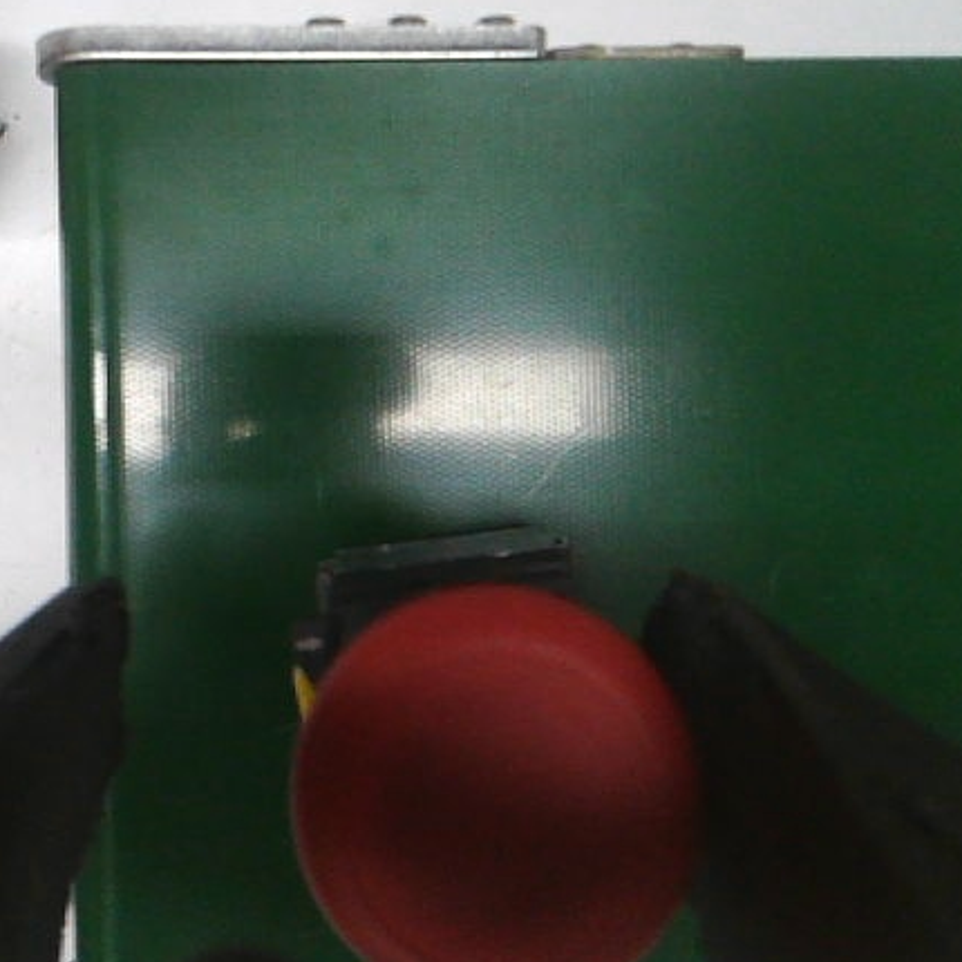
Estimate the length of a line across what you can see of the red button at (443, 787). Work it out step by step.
True span ≈ 3.8 cm
Opposite edges: (291, 787), (694, 787)
Apparent span = 694 - 291 = 403 px
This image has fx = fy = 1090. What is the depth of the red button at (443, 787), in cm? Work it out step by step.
Distance = focal length * true span / apparent span = 1090 * 3.8 / 403 = 10.3 cm
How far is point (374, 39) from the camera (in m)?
0.173
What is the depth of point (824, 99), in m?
0.179
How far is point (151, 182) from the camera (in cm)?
17.2
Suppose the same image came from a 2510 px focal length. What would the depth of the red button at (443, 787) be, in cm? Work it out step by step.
Distance = focal length * true span / apparent span = 2510 * 3.8 / 403 = 23.7 cm
